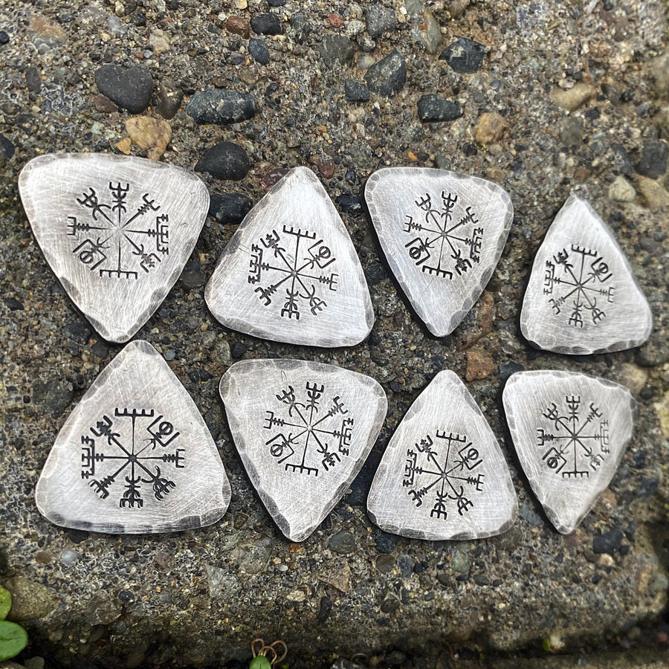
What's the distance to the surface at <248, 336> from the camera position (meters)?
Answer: Maybe 0.151m.
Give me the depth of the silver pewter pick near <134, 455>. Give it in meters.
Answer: The silver pewter pick near <134, 455> sits about 0.142m away.
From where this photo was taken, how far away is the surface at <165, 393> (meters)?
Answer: That's 0.144m.
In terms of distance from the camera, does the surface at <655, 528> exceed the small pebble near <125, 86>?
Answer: Yep.
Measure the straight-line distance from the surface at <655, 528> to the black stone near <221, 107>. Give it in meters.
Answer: ~0.113m
